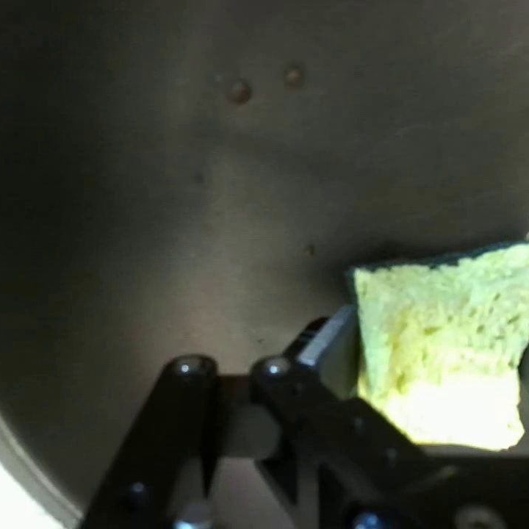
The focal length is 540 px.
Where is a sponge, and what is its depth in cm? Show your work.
Pixel: (448, 341)
Edges: (362, 354), (526, 345)
Size in pixels = √((526 - 362)² + (354 - 345)²) = 164 px
Actual size ≈ 4.6 cm
Distance = focal length × actual size / size in pixels = 540 × 4.6 / 164 = 15.1 cm
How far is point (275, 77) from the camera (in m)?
0.12
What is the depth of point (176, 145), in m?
0.13
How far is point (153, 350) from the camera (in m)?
0.17
